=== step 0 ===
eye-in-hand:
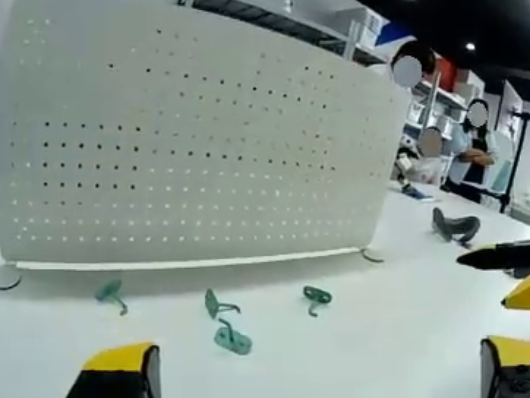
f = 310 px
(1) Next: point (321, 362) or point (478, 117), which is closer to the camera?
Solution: point (321, 362)
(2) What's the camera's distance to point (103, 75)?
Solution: 32.7cm
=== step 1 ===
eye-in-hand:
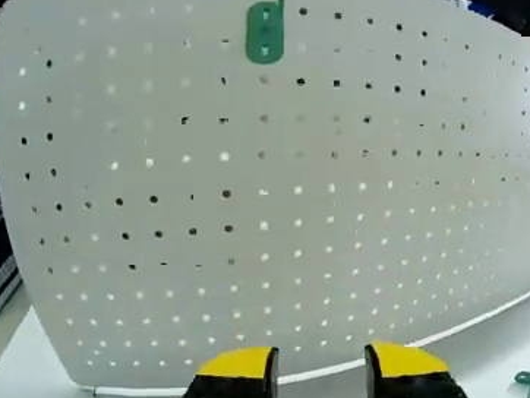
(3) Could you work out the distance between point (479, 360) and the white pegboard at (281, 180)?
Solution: 30.6cm
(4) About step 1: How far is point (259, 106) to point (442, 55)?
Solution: 16.1cm
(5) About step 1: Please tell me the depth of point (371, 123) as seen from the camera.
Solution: 21.6cm
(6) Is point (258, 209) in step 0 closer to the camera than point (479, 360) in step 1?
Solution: no
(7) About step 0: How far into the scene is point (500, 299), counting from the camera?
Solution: 49.7cm
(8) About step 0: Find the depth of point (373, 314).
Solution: 42.8cm
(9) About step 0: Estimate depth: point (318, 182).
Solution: 53.7cm
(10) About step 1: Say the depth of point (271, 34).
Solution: 18.6cm
